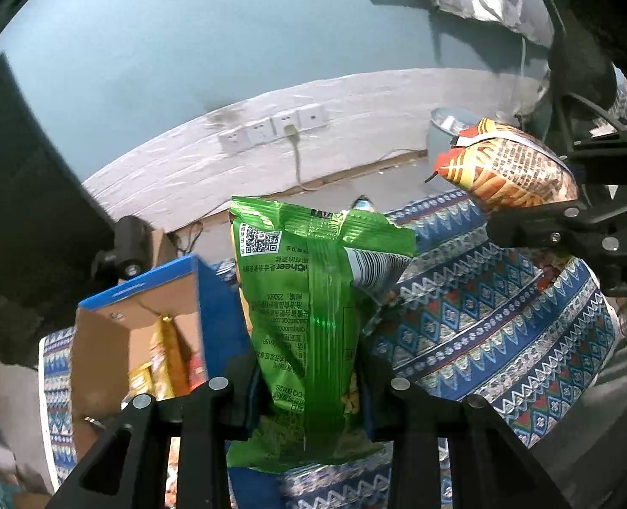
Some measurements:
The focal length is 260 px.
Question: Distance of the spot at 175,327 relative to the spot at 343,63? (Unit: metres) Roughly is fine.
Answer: 0.80 m.

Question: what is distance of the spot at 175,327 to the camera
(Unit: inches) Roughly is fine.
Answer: 13 in.

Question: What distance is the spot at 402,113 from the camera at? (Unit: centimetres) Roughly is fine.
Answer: 83 cm.

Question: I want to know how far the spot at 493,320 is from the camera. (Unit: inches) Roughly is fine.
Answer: 12 in.

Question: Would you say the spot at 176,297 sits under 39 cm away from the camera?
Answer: Yes.

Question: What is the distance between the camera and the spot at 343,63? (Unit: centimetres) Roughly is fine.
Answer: 63 cm.

